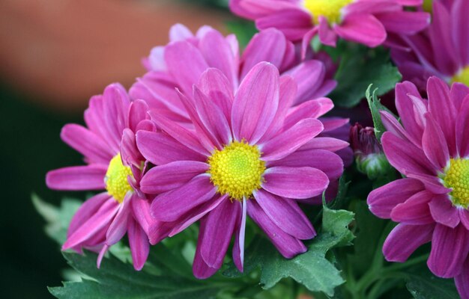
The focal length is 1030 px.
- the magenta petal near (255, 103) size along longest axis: 21mm
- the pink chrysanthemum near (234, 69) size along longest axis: 53mm
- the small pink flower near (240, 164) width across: 58mm
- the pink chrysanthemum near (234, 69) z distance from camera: 296mm
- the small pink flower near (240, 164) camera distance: 279mm
